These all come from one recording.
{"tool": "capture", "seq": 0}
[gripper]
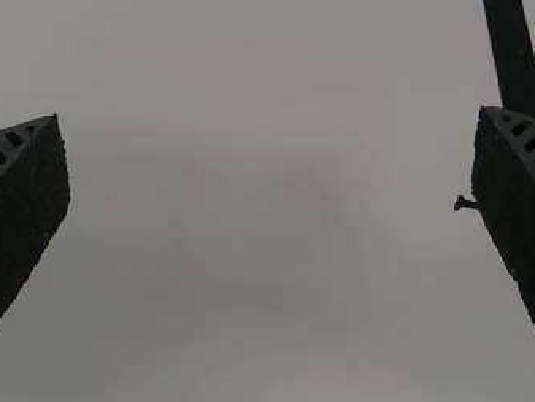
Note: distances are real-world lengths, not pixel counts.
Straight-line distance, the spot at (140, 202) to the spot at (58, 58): 119 millimeters.
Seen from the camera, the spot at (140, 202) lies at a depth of 316 millimeters.
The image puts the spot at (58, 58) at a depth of 372 millimeters.
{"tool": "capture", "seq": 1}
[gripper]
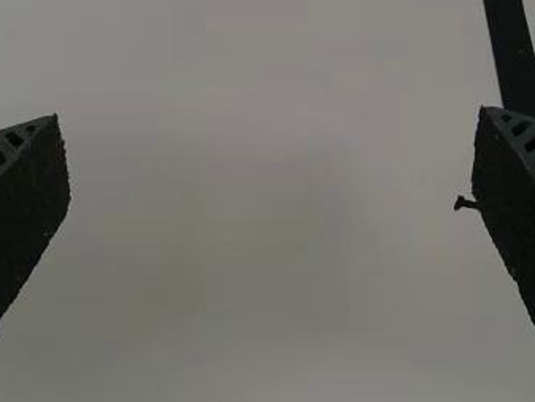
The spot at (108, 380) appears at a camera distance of 272 millimeters.
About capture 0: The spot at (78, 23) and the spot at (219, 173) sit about 149 millimeters from each other.
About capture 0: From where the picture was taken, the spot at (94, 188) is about 322 millimeters away.
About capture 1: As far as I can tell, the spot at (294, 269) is 292 millimeters from the camera.
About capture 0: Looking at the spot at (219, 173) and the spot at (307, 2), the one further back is the spot at (307, 2).
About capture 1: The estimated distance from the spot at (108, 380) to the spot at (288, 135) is 146 millimeters.
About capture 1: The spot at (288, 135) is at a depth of 332 millimeters.
